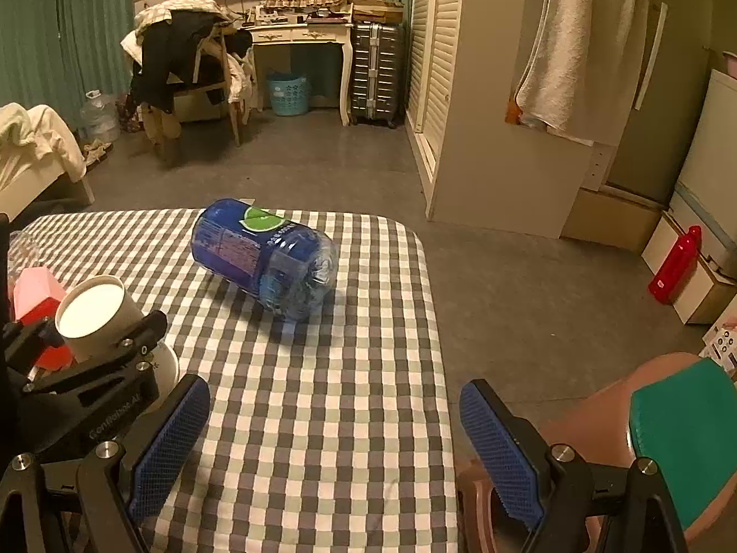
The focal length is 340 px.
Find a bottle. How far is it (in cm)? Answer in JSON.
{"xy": [264, 259], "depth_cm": 23.1}
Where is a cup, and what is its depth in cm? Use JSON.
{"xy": [95, 309], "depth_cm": 16.7}
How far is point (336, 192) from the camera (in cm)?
146.3
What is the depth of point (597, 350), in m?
0.869
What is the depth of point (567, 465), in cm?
6.0
